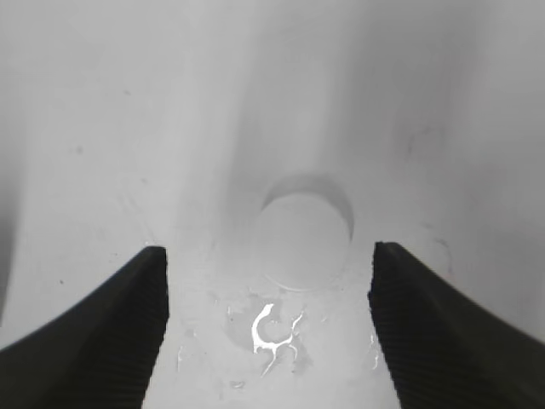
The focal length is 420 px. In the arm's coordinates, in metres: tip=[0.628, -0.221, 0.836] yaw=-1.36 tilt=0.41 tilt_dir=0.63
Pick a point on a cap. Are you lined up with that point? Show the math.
Cap: at (304, 241)
Spot straight below the gripper: (289, 244)
Error right in the picture ≈ 0.005 m
Error up in the picture ≈ 0.001 m
Picture right, in the arm's axes = (cos(yaw), sin(yaw)) = (cos(-1.36), sin(-1.36)) = (0.209, -0.978)
Picture up, in the arm's axes = (-sin(yaw), cos(yaw)) = (0.978, 0.209)
Move = error right × picture right + error up × picture up = 0.005 × (0.209, -0.978) + 0.001 × (0.978, 0.209) = (0.002, -0.005) m
Goal = tip + move = (0.628, -0.221) + (0.002, -0.005) = (0.630, -0.226) m
Length of the move = √(0.002² + (-0.005)²) = 0.005 m
Lined up (within 0.02 m)? 0.005 < 0.02, so yes
